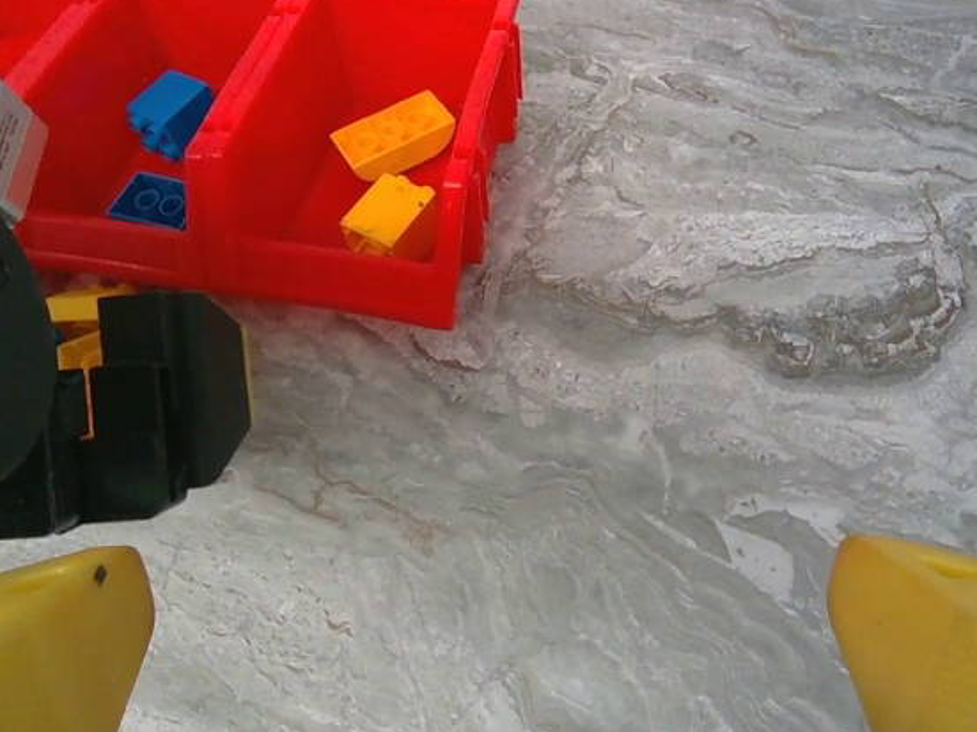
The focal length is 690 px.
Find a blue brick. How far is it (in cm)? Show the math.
Location: (167, 114)
Endpoints: (145, 148), (187, 76)
Size in the image = sqrt((187 - 145)**2 + (148 - 76)**2) = 83 px
Physical size ~ 5.0 cm
Depth = focal length * physical size / size in the image = 690 * 5.0 / 83 = 41.6 cm
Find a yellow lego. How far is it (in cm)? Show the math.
Location: (399, 137)
Endpoints: (349, 160), (451, 114)
Size in the image = sqrt((451 - 349)**2 + (160 - 114)**2) = 112 px
Physical size ~ 6.2 cm
Depth = focal length * physical size / size in the image = 690 * 6.2 / 112 = 38.2 cm
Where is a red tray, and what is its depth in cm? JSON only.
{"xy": [300, 55], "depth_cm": 36.1}
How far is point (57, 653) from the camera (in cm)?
7.6
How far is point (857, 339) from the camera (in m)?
0.321
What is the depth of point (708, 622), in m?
0.263
